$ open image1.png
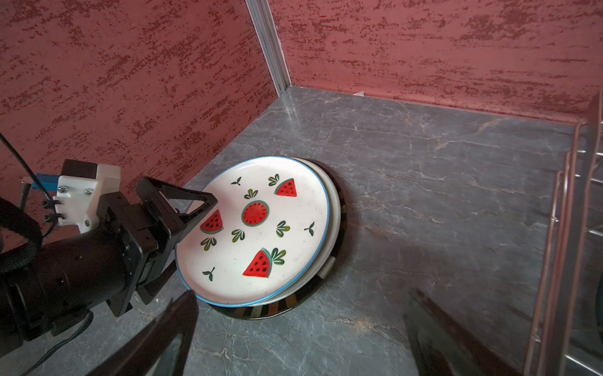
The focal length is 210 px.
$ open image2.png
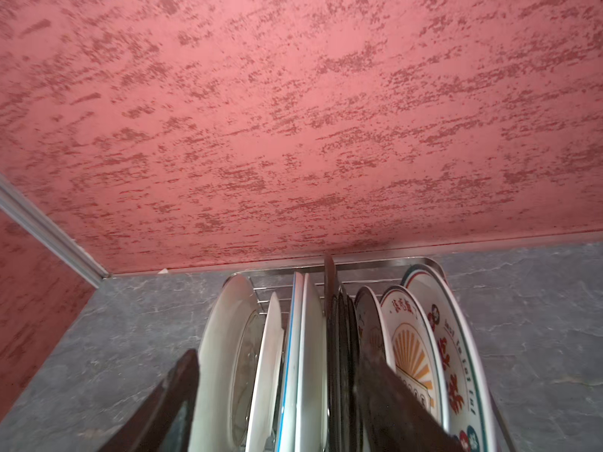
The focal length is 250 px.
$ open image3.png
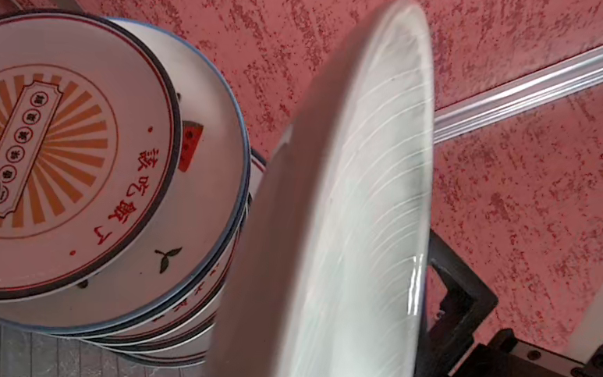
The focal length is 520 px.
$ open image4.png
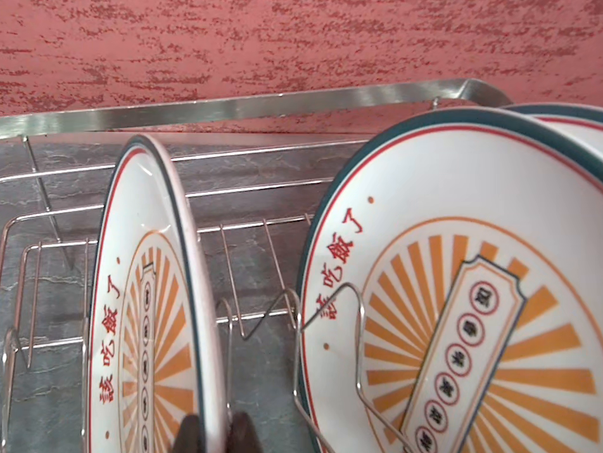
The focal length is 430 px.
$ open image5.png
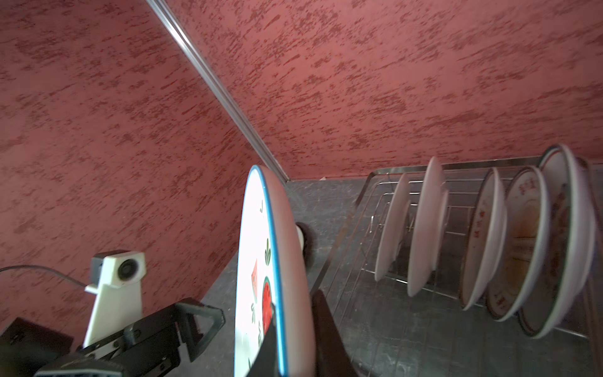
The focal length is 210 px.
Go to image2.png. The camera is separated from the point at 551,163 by 38.5 centimetres.
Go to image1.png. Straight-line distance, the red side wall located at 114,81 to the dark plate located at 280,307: 41.4 centimetres.
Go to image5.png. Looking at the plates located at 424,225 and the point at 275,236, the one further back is the plates located at 424,225.
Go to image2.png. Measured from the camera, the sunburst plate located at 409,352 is 27.3 centimetres away.
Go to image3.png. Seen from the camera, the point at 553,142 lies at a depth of 86.3 centimetres.
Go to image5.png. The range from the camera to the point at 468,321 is 30.9 centimetres.
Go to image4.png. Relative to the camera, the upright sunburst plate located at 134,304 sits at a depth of 15.6 centimetres.
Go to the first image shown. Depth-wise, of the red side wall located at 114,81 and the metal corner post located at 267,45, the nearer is the red side wall.
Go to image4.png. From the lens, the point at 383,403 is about 21.7 centimetres away.
